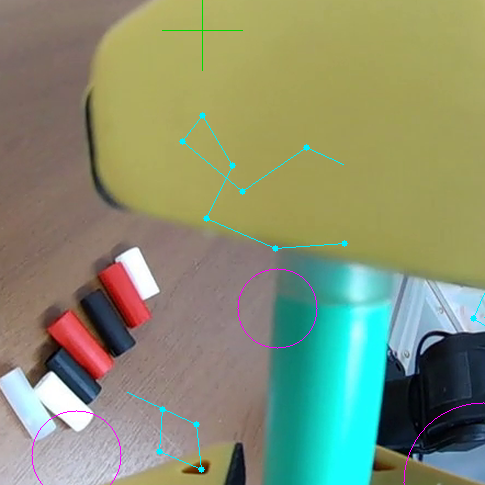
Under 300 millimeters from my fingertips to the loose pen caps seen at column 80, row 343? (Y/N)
Y
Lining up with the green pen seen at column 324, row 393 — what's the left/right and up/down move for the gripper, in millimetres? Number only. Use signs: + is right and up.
1, 45
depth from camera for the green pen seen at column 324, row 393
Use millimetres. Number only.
50
